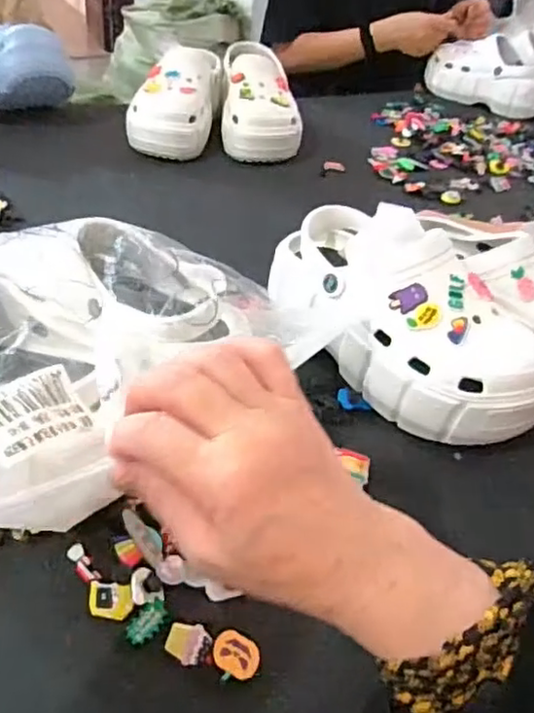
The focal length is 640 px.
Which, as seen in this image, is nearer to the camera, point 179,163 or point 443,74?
point 179,163

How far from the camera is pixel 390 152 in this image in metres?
1.012

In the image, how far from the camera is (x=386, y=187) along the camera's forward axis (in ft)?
2.965

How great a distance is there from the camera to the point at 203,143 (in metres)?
0.911

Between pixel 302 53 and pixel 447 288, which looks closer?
pixel 447 288

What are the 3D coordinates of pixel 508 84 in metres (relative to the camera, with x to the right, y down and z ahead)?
(0.456, -0.516, 1.212)

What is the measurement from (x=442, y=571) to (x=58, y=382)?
0.646 ft

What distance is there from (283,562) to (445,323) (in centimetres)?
27.2

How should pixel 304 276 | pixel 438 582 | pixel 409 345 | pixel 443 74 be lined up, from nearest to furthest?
1. pixel 438 582
2. pixel 409 345
3. pixel 304 276
4. pixel 443 74

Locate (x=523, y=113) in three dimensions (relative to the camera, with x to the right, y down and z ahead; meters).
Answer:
(0.493, -0.467, 1.233)

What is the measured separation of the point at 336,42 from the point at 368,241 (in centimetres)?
99.2

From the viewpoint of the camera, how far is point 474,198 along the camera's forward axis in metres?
0.904

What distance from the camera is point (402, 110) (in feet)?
3.741

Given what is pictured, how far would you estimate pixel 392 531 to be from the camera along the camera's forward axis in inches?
11.19

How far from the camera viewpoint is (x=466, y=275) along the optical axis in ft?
1.642

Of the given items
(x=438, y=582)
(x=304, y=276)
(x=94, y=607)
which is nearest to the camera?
(x=438, y=582)

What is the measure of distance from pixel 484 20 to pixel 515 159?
45.5 centimetres

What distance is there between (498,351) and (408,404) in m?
0.075

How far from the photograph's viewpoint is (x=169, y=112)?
2.838 ft

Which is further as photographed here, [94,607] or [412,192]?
[412,192]

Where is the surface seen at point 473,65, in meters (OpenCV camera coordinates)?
(0.400, -0.565, 1.242)

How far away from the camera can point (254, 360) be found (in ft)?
0.952

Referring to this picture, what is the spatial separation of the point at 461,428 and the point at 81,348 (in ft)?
0.905
